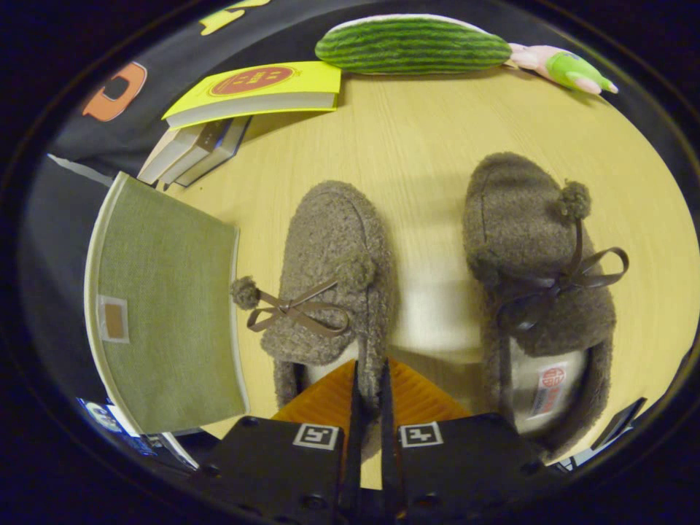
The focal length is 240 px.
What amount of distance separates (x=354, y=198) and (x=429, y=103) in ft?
0.714

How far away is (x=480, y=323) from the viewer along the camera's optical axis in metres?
0.140

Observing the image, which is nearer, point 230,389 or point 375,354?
point 375,354

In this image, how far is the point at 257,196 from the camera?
0.893 ft

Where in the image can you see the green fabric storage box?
[165, 307]

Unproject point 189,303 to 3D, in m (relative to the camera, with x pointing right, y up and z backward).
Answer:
(-0.156, -0.044, -0.184)

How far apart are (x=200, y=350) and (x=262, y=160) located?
0.964 feet

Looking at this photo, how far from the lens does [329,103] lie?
26.3 cm

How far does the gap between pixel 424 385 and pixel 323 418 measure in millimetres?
54

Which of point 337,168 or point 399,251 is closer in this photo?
point 399,251

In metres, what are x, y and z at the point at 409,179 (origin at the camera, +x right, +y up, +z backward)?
(0.052, 0.085, -0.194)

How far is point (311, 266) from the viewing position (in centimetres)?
14.0

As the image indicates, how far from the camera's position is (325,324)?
0.123 metres

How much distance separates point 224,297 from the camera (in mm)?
232

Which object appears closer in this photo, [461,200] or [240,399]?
[461,200]

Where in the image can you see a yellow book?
(259, 92)

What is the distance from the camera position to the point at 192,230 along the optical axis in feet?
0.651

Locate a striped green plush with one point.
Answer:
(413, 45)

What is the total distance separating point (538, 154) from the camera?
0.148 metres

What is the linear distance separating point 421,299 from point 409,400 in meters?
0.091
